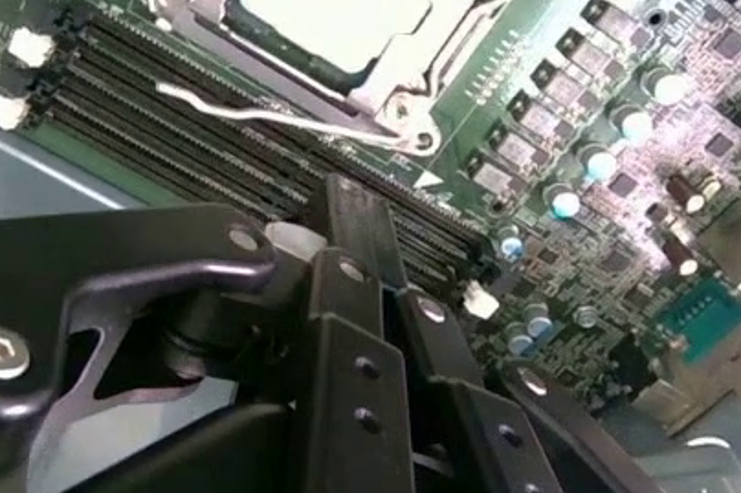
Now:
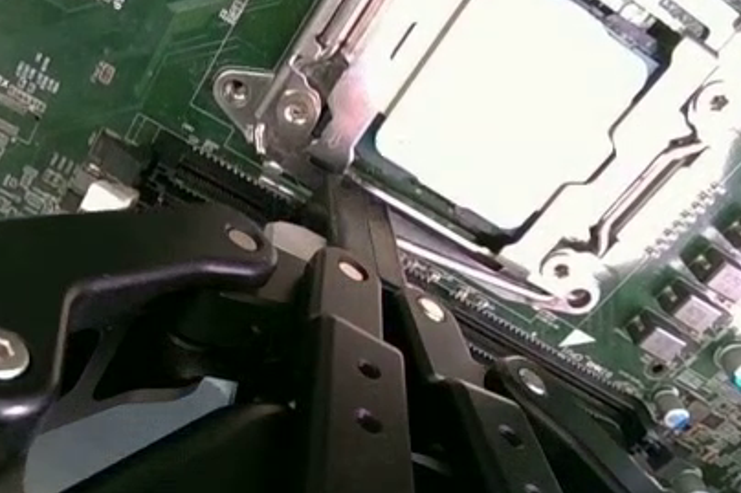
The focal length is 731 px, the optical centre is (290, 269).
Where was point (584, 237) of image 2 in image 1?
[418, 83]
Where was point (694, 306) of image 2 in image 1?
[512, 143]
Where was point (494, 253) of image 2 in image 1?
[345, 97]
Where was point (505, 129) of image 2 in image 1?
out of view
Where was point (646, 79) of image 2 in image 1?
out of view
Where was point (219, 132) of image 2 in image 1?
out of view
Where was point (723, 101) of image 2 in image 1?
out of view
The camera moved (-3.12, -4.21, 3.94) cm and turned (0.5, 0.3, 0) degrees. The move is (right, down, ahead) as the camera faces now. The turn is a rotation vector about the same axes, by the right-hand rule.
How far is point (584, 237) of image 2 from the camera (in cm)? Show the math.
Match in image 1: (418, 83)
Lens distortion: small
Without the rotation = (418, 83) rotated by (-0.5, -0.3, 0) degrees = (414, 90)
Parallax in x = 414 - 584 = -170 px
Pixels from centre = 414 - 290 = 124 px
Depth = (focal length * move right - pixels from centre * move ahead) / parallax = (731 * (-3.12) - 124 * 3.94) / (-170) = (-2280.72 - 488.56) / (-170) = -2769.28 / (-170) = 16.3 cm
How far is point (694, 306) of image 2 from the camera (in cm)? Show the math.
Match in image 1: (512, 143)
Lens distortion: small
Without the rotation = (512, 143) rotated by (-0.5, -0.3, 0) degrees = (508, 150)
Parallax in x = 508 - 694 = -186 px
Pixels from centre = 508 - 290 = 218 px
Depth = (focal length * move right - pixels from centre * move ahead) / parallax = (731 * (-3.12) - 218 * 3.94) / (-186) = (-2280.72 - 858.92) / (-186) = -3139.64 / (-186) = 16.9 cm
